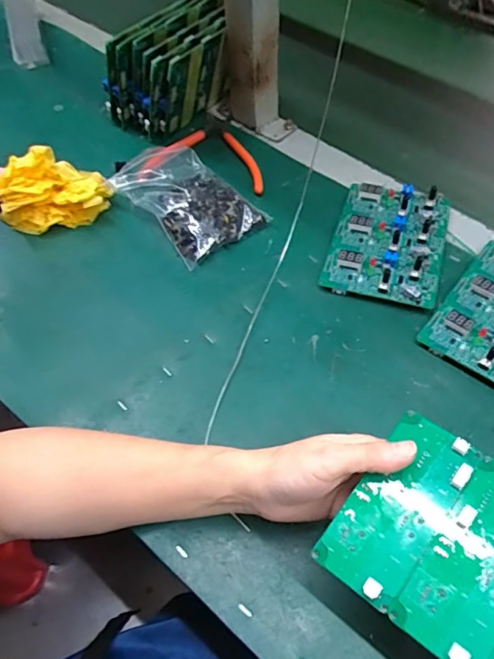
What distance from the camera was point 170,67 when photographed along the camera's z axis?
0.509m

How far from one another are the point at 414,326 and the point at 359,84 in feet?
1.204

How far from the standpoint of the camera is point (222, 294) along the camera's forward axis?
1.498 ft

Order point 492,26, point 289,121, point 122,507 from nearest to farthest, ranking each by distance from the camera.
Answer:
point 122,507 → point 289,121 → point 492,26

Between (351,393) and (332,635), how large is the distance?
0.178 m

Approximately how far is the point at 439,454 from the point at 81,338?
12.29 inches

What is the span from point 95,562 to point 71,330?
829 millimetres

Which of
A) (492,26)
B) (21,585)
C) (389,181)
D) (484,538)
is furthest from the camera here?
(21,585)

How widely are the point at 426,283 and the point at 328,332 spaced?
10.3 centimetres

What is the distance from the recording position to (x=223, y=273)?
472 millimetres

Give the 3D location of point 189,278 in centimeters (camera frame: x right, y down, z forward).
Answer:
(-5.2, -4.5, 46.9)

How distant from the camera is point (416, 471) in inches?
10.63

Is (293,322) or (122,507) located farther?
(293,322)

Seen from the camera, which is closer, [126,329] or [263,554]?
[263,554]

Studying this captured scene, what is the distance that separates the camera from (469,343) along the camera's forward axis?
39.8 centimetres

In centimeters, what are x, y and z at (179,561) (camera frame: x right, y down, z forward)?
(-4.5, 16.0, 32.1)

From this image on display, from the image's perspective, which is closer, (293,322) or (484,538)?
(484,538)

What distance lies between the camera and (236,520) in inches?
13.17

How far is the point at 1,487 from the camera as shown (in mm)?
306

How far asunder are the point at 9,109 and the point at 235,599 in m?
0.602

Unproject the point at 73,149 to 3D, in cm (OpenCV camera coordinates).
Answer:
(-19.3, -20.0, 58.9)

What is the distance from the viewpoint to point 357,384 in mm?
396

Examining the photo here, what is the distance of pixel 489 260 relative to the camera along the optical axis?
45.1 cm
